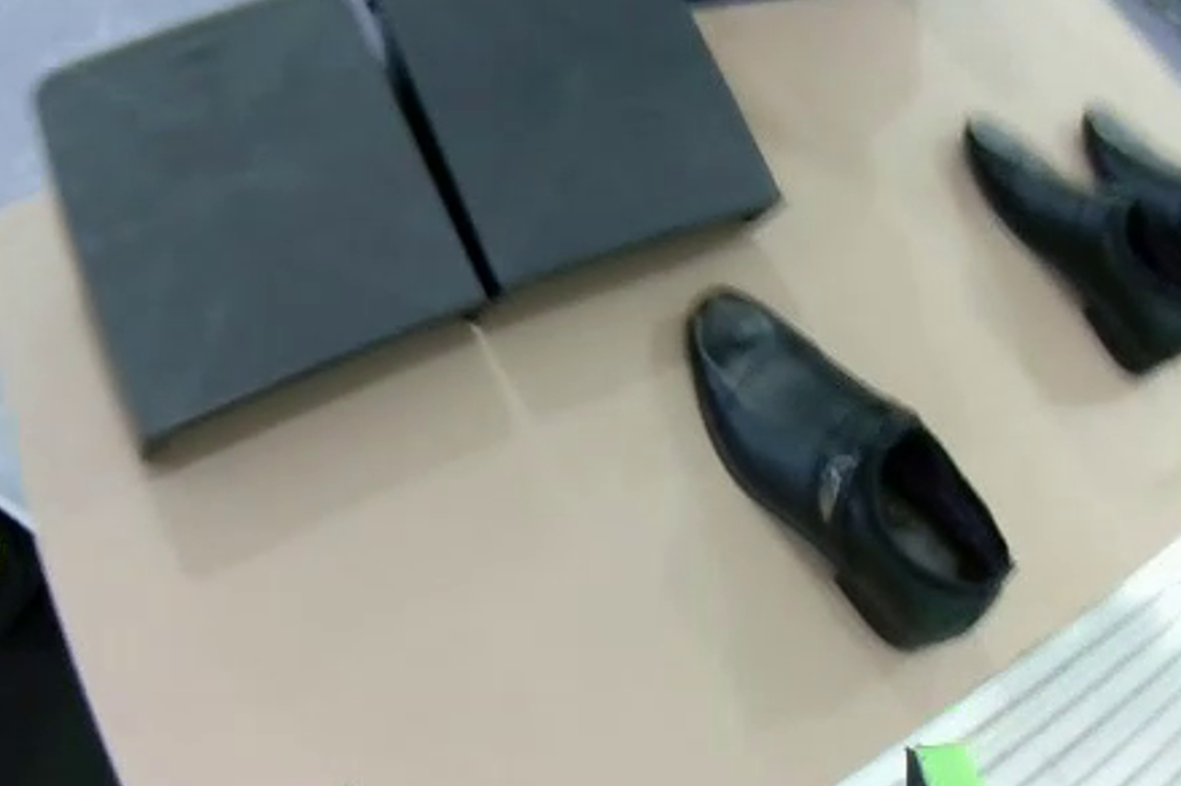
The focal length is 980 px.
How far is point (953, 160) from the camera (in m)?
0.776
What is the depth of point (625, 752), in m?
0.541
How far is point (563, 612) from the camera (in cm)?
56.1
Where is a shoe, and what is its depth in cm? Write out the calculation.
Location: (816, 445)
Opposite edges: (779, 515), (897, 406)
Span in the image = sqrt((897 - 779)^2 + (515 - 406)^2) = 161 px
Actual span: about 9.8 cm
Distance from the camera = focal length * actual span / span in the image = 980 * 9.8 / 161 = 59.7 cm
